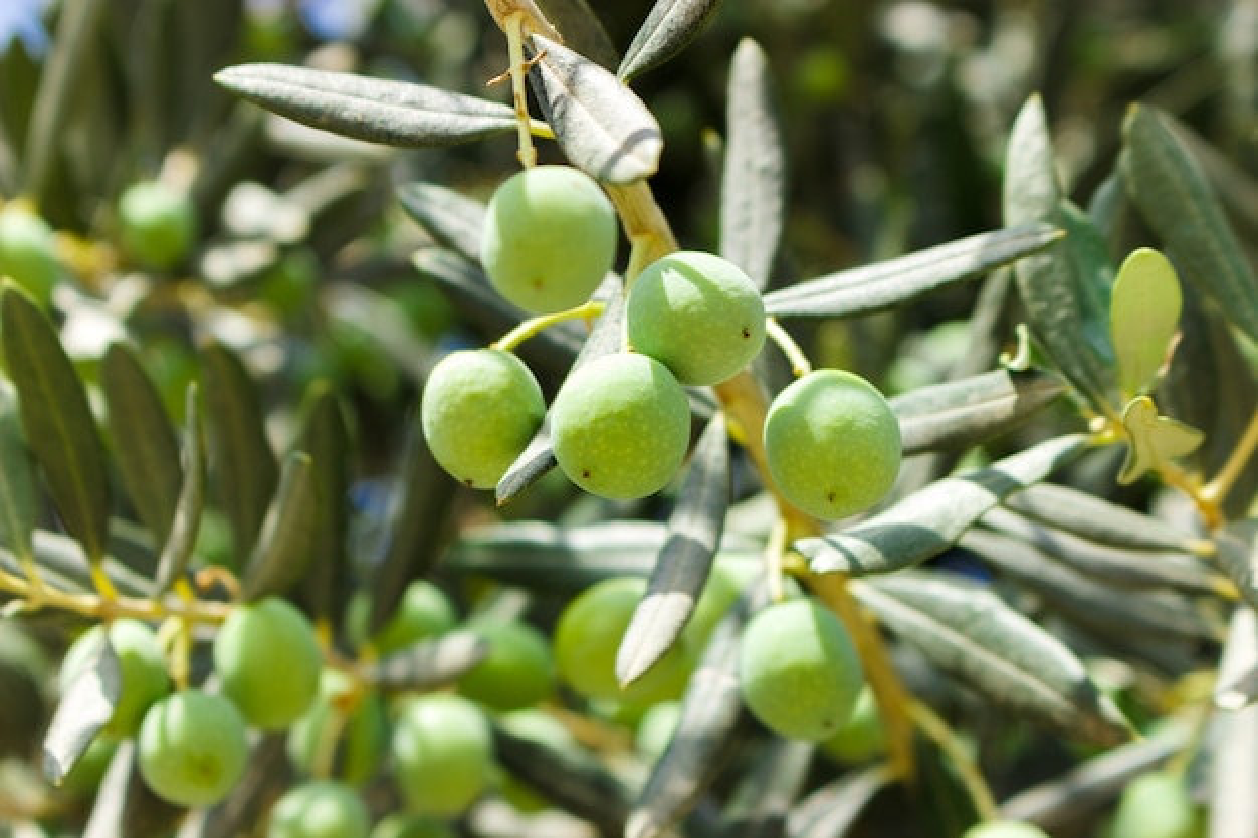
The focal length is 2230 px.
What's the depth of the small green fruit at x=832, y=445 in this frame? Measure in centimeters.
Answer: Close to 29.2 centimeters.
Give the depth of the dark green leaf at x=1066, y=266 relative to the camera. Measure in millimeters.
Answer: Around 345 millimeters.
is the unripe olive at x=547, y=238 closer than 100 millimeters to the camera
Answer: No
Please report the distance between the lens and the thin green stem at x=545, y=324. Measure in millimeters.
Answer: Depth: 321 millimeters.
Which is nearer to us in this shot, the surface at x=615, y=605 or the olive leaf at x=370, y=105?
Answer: The olive leaf at x=370, y=105, by the look of it.
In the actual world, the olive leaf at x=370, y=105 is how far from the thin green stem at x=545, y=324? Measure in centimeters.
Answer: roughly 4.1 centimeters
